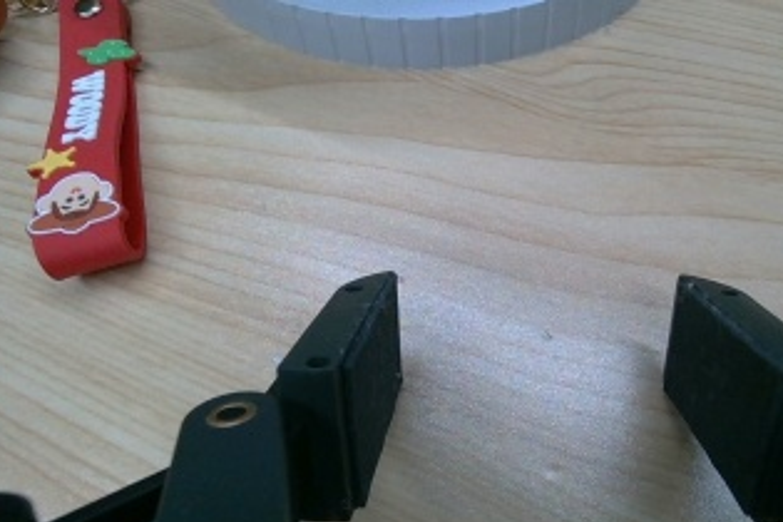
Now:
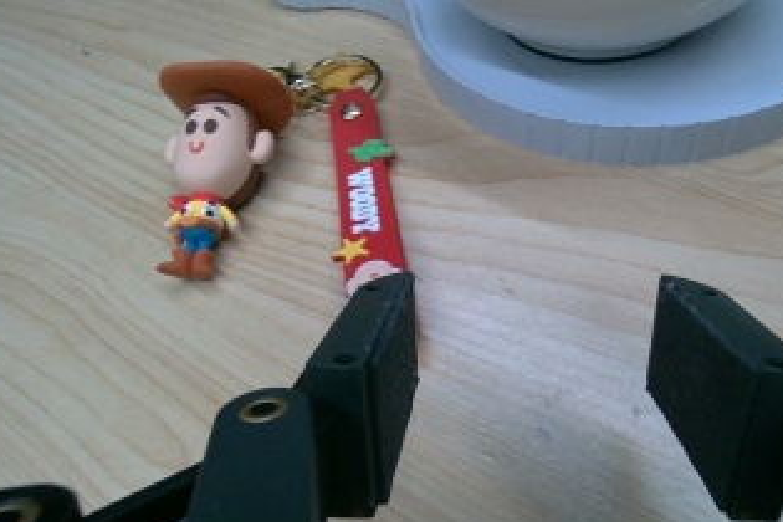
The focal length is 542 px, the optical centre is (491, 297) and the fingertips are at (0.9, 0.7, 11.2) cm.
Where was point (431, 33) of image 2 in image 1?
out of view
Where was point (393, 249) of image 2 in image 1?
[108, 160]
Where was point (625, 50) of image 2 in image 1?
out of view
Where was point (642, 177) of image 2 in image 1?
[427, 81]
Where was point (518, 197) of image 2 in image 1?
[284, 105]
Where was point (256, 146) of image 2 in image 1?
out of view
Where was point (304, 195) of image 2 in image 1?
[24, 107]
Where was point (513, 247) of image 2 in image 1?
[269, 158]
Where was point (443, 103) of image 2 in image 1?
[212, 3]
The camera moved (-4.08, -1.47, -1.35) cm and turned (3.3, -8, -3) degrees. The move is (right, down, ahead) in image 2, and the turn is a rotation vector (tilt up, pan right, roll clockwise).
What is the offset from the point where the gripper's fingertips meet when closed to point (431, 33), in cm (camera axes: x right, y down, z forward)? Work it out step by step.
Match in image 1: out of view, so can't triangulate
Depth: about 20.0 cm
Right of the camera = (x - centre x) * depth / focal length = (431 - 491) * 20.0 / 542 = -2.2 cm
Down from the camera = (y - centre y) * depth / focal length = (33 - 297) * 20.0 / 542 = -9.7 cm
From the fingertips = (right, down, depth) - fingertips = (-2.2, -9.7, 20.0) - (0.9, 0.7, 11.2) = (-3.1, -10.4, 8.8) cm
Is that point where the fingertips would close? no
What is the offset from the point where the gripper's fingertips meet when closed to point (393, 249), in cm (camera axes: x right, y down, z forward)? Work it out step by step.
Match in image 1: (108, 160)
Lens distortion: small
Without the rotation = (108, 160) rotated by (-3.3, 8, 3) degrees = (222, 186)
Disparity in x = 222 - 393 = -171 px
Pixels from centre = 222 - 491 = -269 px
Depth = (focal length * move right - pixels from centre * move ahead) / disparity = (542 * (-4.08) - (-269) * (-1.35)) / (-171) = (-2211.36 - 363.15) / (-171) = -2574.51 / (-171) = 15.1 cm
Right of the camera = (x - centre x) * depth / focal length = (393 - 491) * 15.1 / 542 = -2.7 cm
Down from the camera = (y - centre y) * depth / focal length = (249 - 297) * 15.1 / 542 = -1.3 cm
From the fingertips = (right, down, depth) - fingertips = (-2.7, -1.3, 15.1) - (0.9, 0.7, 11.2) = (-3.6, -2.0, 3.9) cm
Is that point where the fingertips would close? no
